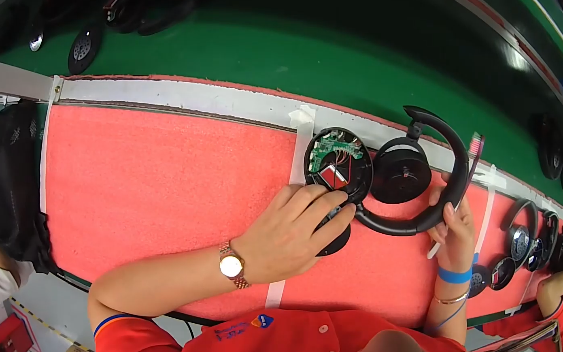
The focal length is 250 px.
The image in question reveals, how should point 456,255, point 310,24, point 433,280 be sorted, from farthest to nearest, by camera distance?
point 433,280 > point 310,24 > point 456,255

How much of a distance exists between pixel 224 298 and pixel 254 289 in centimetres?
4.5

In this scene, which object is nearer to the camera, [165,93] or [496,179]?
[165,93]

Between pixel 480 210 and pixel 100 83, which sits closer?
pixel 100 83

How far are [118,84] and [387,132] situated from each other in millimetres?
372

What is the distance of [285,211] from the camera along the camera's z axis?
24.6cm

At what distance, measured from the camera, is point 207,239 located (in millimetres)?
289

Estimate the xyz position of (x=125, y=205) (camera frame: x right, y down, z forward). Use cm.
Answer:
(-20.4, 3.5, 27.6)

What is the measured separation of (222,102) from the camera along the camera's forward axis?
0.287 metres

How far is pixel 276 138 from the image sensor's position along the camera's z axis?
0.286 meters

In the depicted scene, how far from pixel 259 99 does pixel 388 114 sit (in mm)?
170

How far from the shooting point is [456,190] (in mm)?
243

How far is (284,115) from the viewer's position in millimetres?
294

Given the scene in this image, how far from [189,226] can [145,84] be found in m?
0.195

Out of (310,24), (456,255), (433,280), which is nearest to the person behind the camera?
(456,255)

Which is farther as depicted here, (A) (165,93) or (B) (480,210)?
(B) (480,210)

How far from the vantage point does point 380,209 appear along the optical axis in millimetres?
306

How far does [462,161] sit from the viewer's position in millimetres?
232

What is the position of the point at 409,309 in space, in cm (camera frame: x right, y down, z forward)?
(21.4, 21.8, 32.8)

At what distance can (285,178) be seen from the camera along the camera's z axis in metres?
0.290

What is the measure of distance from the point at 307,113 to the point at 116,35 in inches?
11.69

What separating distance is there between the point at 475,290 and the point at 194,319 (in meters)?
0.494

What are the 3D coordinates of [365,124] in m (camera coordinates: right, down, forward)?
(0.108, -0.067, 0.303)
